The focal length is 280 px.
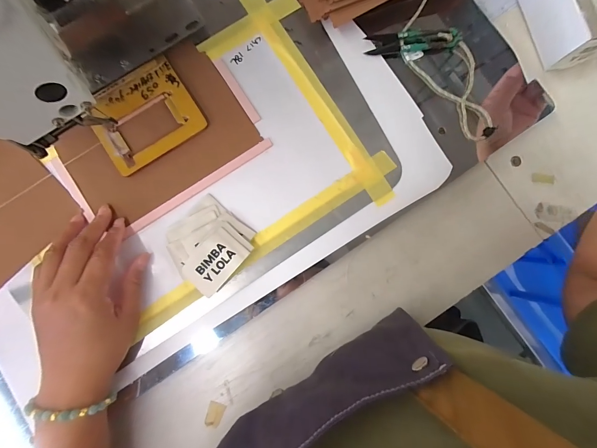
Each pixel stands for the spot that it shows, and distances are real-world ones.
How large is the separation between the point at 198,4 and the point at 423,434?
1.393 feet

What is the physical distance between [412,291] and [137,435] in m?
0.328

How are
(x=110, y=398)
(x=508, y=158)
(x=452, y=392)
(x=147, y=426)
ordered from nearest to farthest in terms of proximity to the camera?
(x=452, y=392)
(x=110, y=398)
(x=147, y=426)
(x=508, y=158)

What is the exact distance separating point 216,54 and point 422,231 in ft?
0.987

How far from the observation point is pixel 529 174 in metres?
0.318

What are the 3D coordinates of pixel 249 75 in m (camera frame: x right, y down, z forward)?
(-0.054, -0.164, 0.307)

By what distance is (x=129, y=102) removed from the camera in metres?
0.299

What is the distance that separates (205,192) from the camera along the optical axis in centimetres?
29.3

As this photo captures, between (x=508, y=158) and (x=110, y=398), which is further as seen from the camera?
(x=508, y=158)

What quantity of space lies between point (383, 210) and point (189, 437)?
0.315m

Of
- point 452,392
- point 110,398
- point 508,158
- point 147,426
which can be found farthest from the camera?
point 508,158

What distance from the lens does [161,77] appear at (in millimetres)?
299

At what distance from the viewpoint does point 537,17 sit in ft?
1.032

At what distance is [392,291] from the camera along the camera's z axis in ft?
1.006

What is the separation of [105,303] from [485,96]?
1.826 ft

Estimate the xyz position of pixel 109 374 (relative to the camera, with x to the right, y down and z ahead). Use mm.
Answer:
(-175, 139, 257)

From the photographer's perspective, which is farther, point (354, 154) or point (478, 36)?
point (478, 36)

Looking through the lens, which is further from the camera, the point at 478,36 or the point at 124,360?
the point at 478,36

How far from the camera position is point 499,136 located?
1.331ft

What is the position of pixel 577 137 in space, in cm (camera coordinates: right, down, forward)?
(32.5, -10.2, 32.3)

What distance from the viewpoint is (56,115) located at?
0.683 ft

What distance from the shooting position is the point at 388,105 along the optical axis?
0.304 metres

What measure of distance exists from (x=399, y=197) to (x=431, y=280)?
101 millimetres
